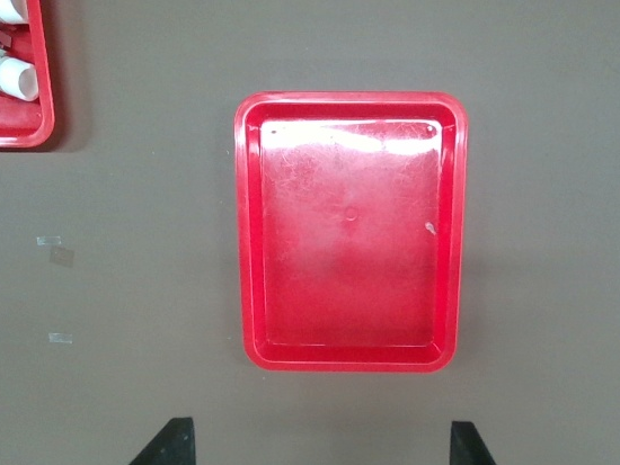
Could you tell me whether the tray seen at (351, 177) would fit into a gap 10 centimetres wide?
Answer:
Nope
